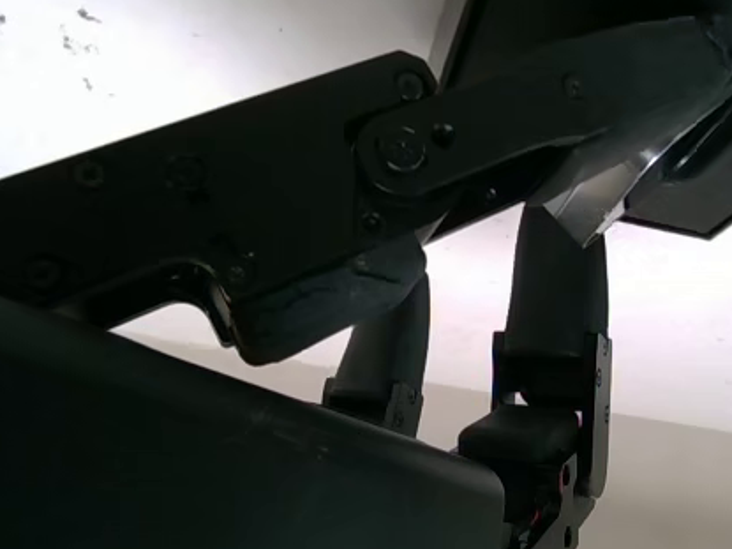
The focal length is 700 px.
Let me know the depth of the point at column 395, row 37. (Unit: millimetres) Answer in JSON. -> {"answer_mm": 194}
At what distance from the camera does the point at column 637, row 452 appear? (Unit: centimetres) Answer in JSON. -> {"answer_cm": 77.5}
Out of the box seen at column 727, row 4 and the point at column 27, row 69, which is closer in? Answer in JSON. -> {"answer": "box seen at column 727, row 4"}
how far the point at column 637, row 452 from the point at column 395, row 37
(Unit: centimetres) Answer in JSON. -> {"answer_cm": 71.4}
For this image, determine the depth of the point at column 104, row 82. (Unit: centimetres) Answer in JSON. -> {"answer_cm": 24.6}
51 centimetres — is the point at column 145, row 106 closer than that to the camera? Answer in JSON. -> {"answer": true}
